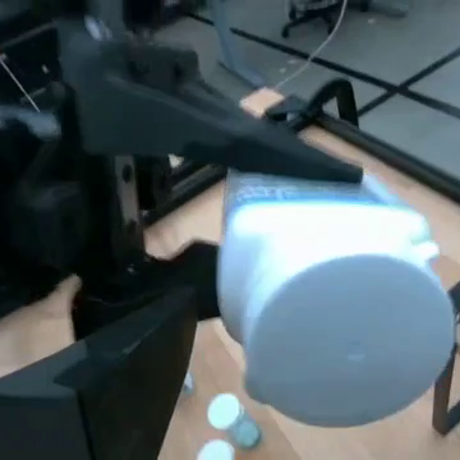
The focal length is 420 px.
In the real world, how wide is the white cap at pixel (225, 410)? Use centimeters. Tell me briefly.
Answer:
2.7 centimetres, roughly.
